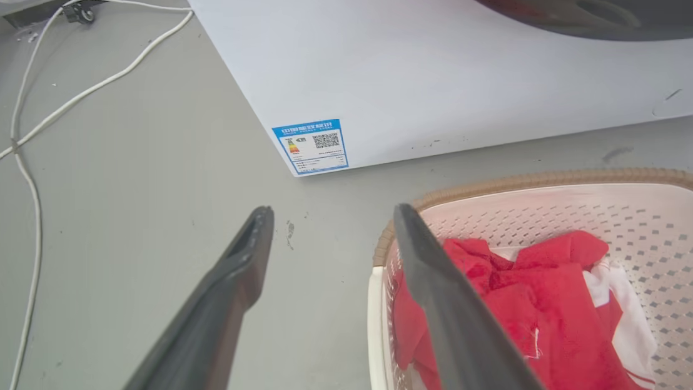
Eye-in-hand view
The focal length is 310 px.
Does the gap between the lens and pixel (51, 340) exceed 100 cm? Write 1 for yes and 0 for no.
0
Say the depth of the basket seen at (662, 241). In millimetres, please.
280
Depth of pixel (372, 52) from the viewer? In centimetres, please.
23.9
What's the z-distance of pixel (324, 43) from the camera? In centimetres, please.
22.4
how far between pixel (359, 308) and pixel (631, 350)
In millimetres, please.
290
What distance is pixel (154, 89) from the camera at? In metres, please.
0.594
